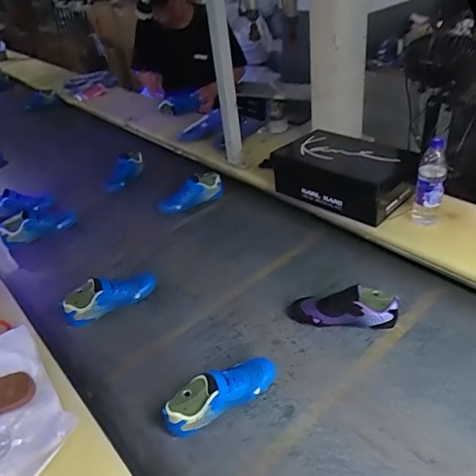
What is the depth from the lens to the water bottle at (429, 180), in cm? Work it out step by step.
Edges: (438, 136), (424, 224)
True size across the view ≈ 23.0 cm
Apparent size = √((438 - 424)² + (224 - 136)²) = 89 px
Focal length ≈ 440 px
Distance from the camera = focal length · true size / apparent size = 440 · 23.0 / 89 = 113.7 cm
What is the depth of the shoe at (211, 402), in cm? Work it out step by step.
Edges: (163, 422), (271, 361)
True size across the view ≈ 22.5 cm
Apparent size = √((271 - 163)² + (422 - 361)²) = 124 px
Distance from the camera = focal length · true size / apparent size = 440 · 22.5 / 124 = 79.8 cm
